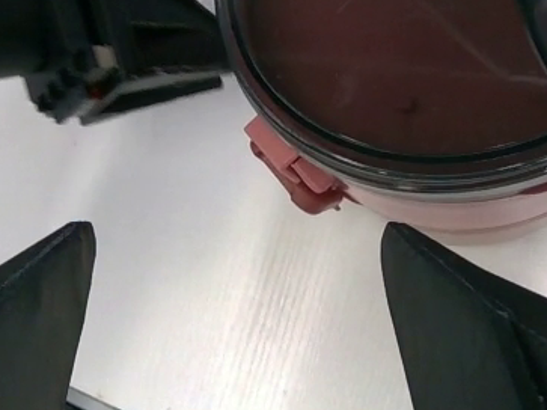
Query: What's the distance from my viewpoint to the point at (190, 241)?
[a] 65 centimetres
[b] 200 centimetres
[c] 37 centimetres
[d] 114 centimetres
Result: [c]
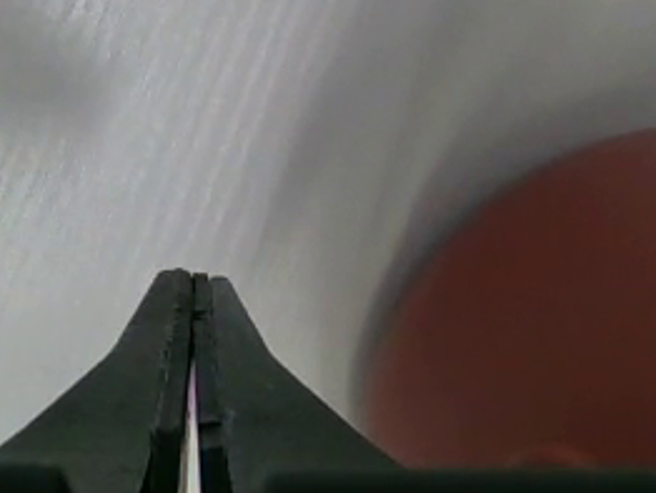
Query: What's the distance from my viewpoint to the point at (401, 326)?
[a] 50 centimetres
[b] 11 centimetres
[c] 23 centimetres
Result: [c]
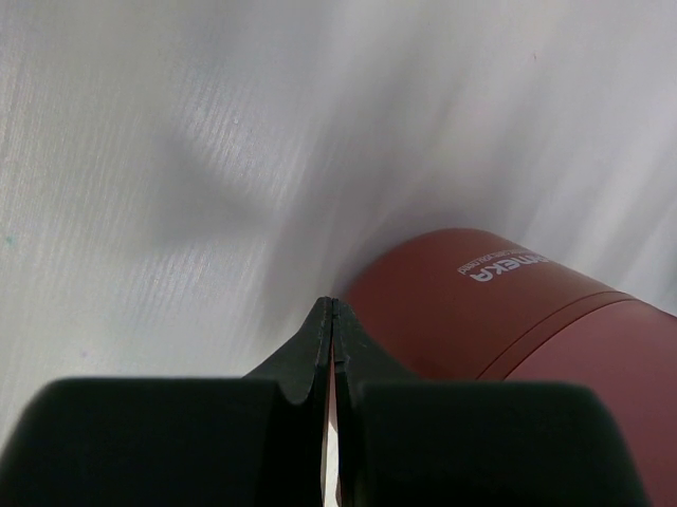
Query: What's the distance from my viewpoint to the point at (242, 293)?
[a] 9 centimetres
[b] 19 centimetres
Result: [b]
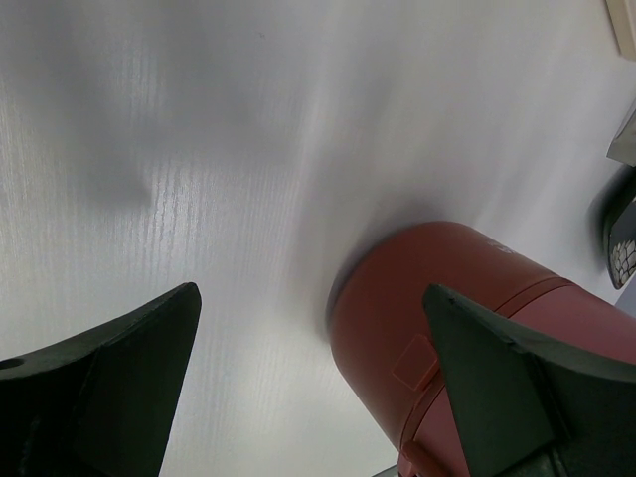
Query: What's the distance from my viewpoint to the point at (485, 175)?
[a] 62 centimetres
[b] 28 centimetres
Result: [b]
